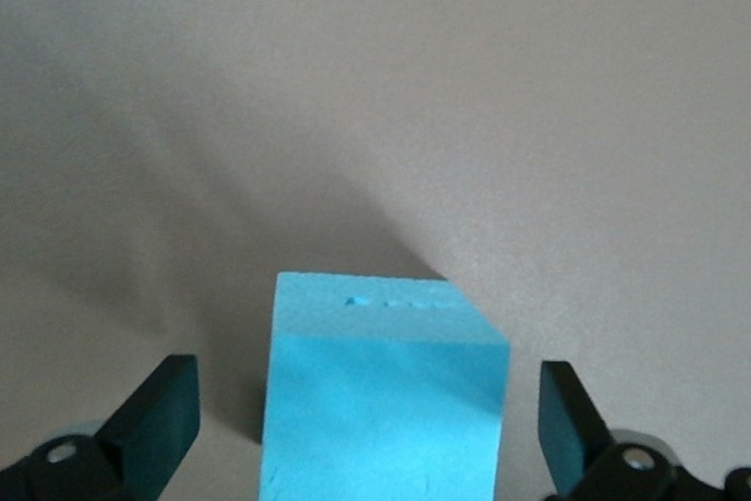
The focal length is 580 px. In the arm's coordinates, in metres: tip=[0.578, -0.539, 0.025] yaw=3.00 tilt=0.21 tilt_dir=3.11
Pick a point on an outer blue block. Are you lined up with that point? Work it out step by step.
Outer blue block: pixel (390, 369)
Going straight down, the gripper lands at: (369, 389)
Error right in the image ≈ 0.000 m
Error up in the image ≈ 0.020 m
Image right, in the arm's axes = (cos(yaw), sin(yaw)) = (cos(3.00), sin(3.00)) = (-0.990, 0.141)
Image up, in the arm's axes = (-sin(yaw), cos(yaw)) = (-0.141, -0.990)
Move = error right × image right + error up × image up = 0.000 × (-0.990, 0.141) + 0.020 × (-0.141, -0.990) = (-0.003, -0.020) m
Target = tip + move = (0.578, -0.539) + (-0.003, -0.020) = (0.575, -0.559) m
Distance to move = √((-0.003)² + (-0.020)²) = 0.02022 m
Lined up (within 0.02 m)? 0.02022 ≥ 0.02, so no
